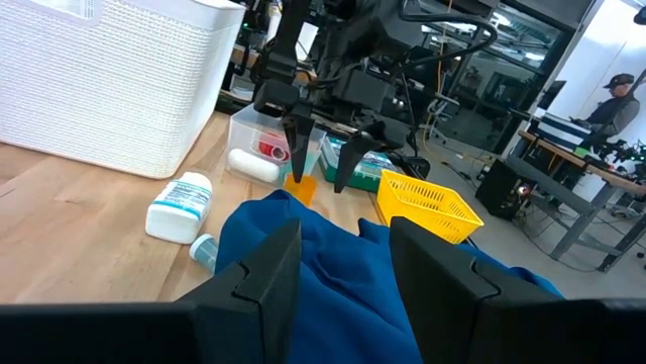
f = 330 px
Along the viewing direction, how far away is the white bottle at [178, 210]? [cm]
31.3 cm
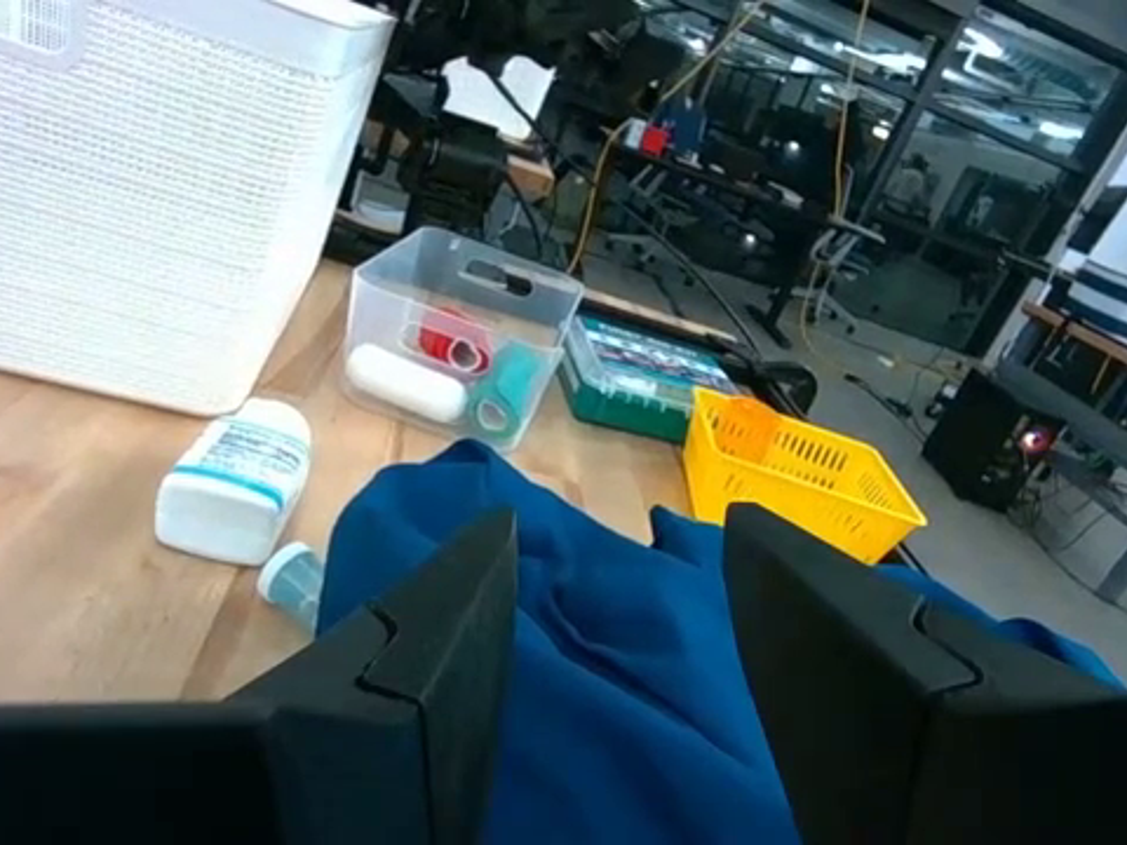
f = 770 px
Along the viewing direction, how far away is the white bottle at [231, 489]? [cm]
31.3 cm
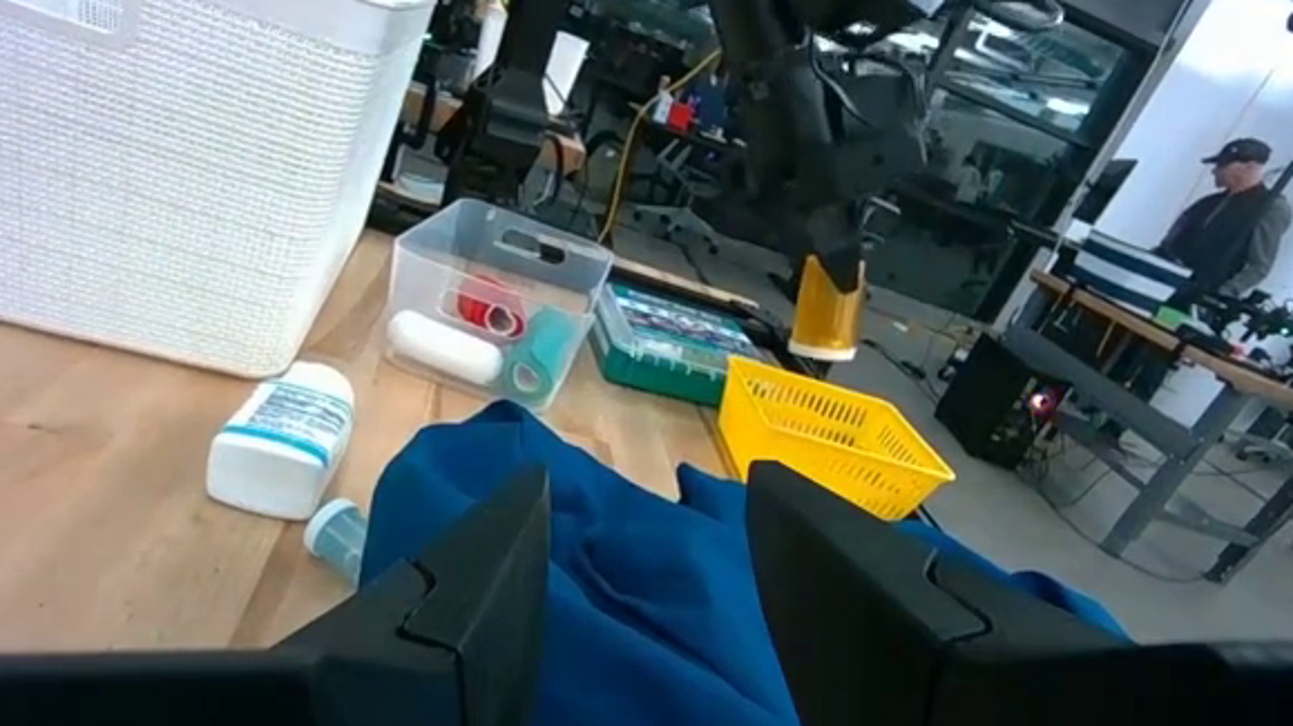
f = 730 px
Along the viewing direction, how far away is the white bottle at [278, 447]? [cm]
31.3 cm
